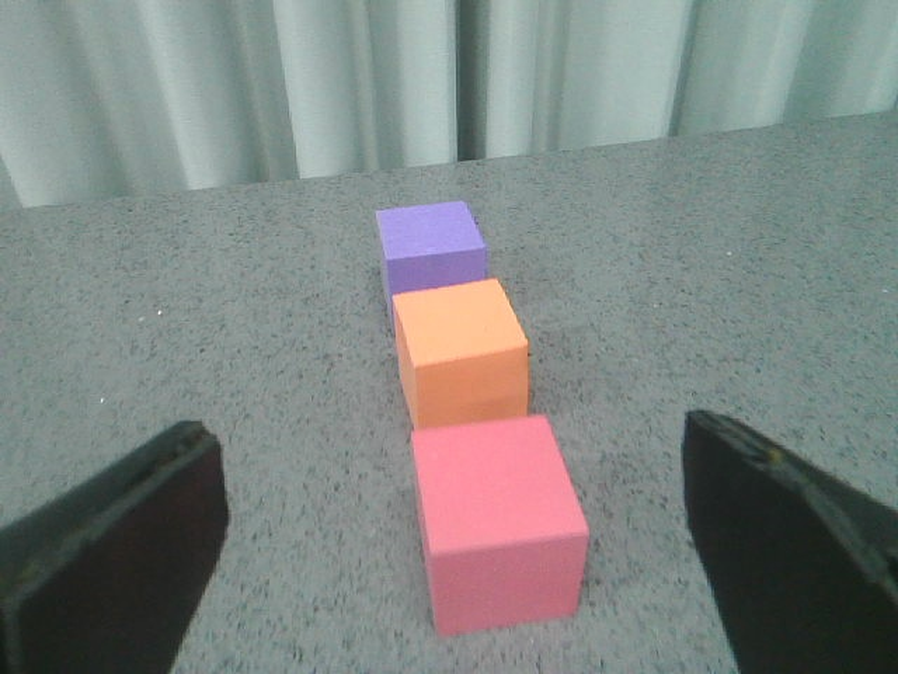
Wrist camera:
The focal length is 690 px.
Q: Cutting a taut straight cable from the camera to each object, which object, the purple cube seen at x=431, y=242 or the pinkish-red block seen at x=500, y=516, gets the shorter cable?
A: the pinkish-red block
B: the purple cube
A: A
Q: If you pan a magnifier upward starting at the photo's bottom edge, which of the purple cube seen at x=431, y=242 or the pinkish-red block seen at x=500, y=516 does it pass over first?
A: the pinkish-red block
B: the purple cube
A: A
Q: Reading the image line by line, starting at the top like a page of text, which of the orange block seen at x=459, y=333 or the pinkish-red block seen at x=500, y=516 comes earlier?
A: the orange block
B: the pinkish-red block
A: A
